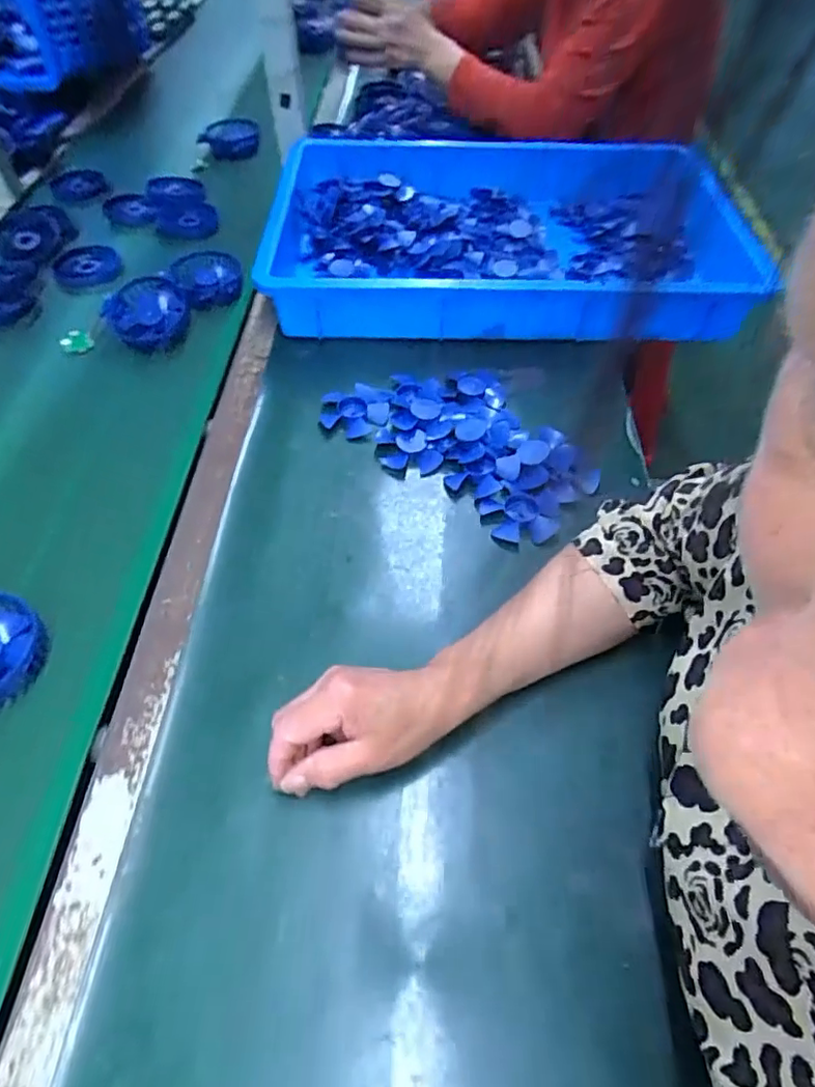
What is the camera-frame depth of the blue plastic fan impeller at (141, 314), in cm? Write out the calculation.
Edges: (102, 314), (191, 314)
True size across the line of sight ≈ 10.4 cm
Apparent size = 191 − 102 = 89 px
Focal length ≈ 590 px
Depth = focal length × true size / apparent size = 590 × 10.4 / 89 = 68.9 cm
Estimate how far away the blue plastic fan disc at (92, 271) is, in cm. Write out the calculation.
Edges: (53, 276), (121, 260)
True size across the line of sight ≈ 9.4 cm
Apparent size = √((121 − 53)² + (276 − 260)²) = 70 px
Depth = focal length × true size / apparent size = 590 × 9.4 / 70 = 79.2 cm
